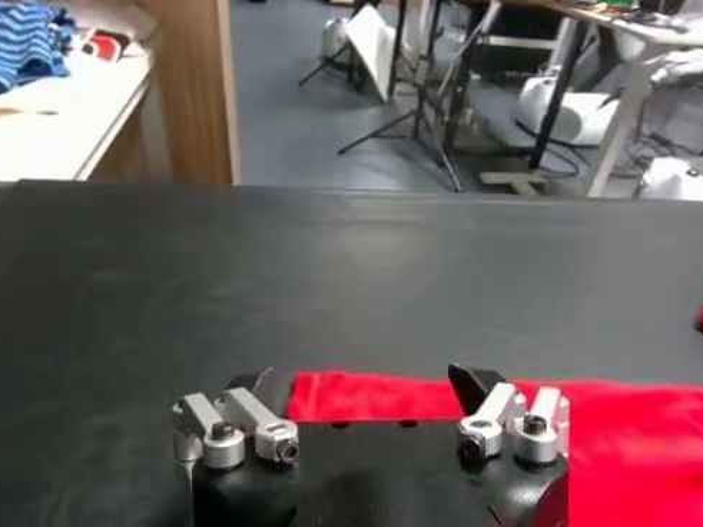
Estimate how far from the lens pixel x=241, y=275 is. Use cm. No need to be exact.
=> About 34 centimetres from the camera.
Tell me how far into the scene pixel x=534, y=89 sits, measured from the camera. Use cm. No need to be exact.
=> 275 centimetres, roughly.
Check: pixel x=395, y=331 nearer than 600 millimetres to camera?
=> Yes.
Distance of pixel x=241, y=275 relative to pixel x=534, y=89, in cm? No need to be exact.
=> Straight line: 286 centimetres.
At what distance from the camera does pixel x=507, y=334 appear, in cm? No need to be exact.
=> It's about 32 centimetres away.
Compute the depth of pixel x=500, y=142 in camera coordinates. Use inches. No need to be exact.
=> It's 104 inches away.
